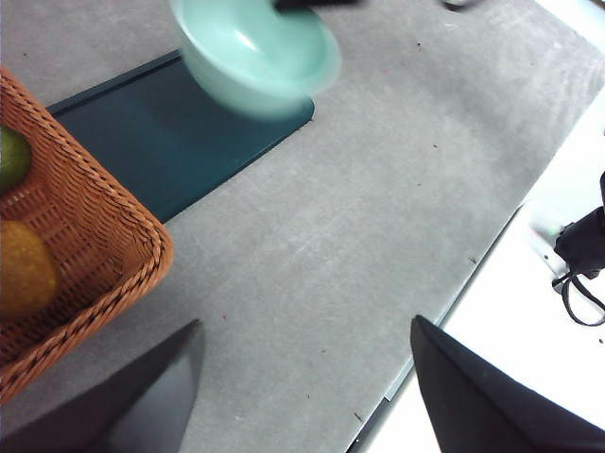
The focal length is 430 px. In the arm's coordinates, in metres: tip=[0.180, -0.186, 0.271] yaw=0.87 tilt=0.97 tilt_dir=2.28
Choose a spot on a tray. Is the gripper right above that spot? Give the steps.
Tray: pixel (162, 132)
Going straight down, the gripper lands at: (238, 446)
Offset right in the image ≈ -0.104 m
Offset up in the image ≈ 0.283 m
Image right, in the arm's axes = (cos(yaw), sin(yaw)) = (cos(0.87), sin(0.87)) = (0.645, 0.764)
Image up, in the arm's axes = (-sin(yaw), cos(yaw)) = (-0.764, 0.645)
Move = offset right × image right + offset up × image up = -0.104 × (0.645, 0.764) + 0.283 × (-0.764, 0.645) = (-0.283, 0.103) m
Goal = tip + move = (0.180, -0.186) + (-0.283, 0.103) = (-0.103, -0.083) m
Length of the move = √((-0.283)² + 0.103²) = 0.301 m
Lined up (within 0.02 m)? 0.301 ≥ 0.02, so no
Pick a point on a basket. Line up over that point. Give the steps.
Basket: pixel (86, 256)
Going straight down, the gripper lands at: (238, 446)
Offset right in the image ≈ -0.138 m
Offset up in the image ≈ 0.135 m
Image right, in the arm's axes = (cos(yaw), sin(yaw)) = (cos(0.87), sin(0.87)) = (0.645, 0.764)
Image up, in the arm's axes = (-sin(yaw), cos(yaw)) = (-0.764, 0.645)
Move = offset right × image right + offset up × image up = -0.138 × (0.645, 0.764) + 0.135 × (-0.764, 0.645) = (-0.192, -0.018) m
Goal = tip + move = (0.180, -0.186) + (-0.192, -0.018) = (-0.012, -0.204) m
Length of the move = √((-0.192)² + (-0.018)²) = 0.193 m
Already lined up (within 0.02 m)? 0.193 ≥ 0.02, so no
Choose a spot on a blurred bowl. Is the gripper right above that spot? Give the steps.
Blurred bowl: pixel (256, 52)
Going straight down, the gripper lands at: (238, 446)
Offset right in the image ≈ -0.019 m (measured parallel to the ground, though from here the point appears right of the landing spot)
Offset up in the image ≈ 0.341 m
Image right, in the arm's axes = (cos(yaw), sin(yaw)) = (cos(0.87), sin(0.87)) = (0.645, 0.764)
Image up, in the arm's axes = (-sin(yaw), cos(yaw)) = (-0.764, 0.645)
Move = offset right × image right + offset up × image up = -0.019 × (0.645, 0.764) + 0.341 × (-0.764, 0.645) = (-0.273, 0.205) m
Goal = tip + move = (0.180, -0.186) + (-0.273, 0.205) = (-0.093, 0.019) m
Length of the move = √((-0.273)² + 0.205²) = 0.341 m
Lined up (within 0.02 m)? 0.341 ≥ 0.02, so no
